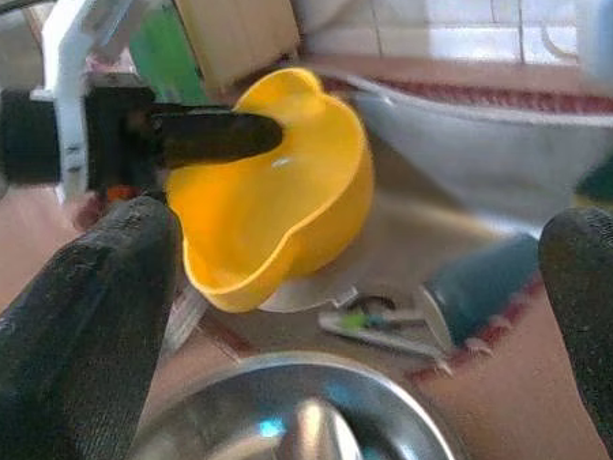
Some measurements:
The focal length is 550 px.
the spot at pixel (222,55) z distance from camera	63 cm
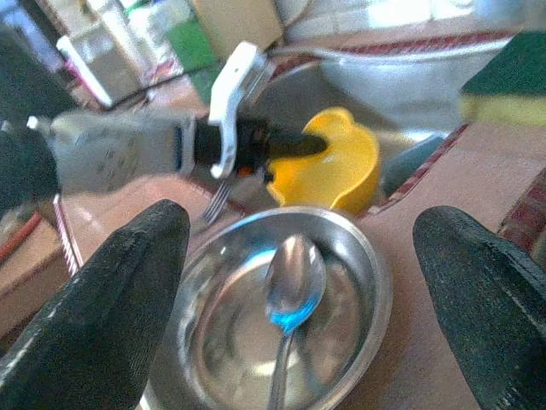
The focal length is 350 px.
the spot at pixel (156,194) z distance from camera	42 cm
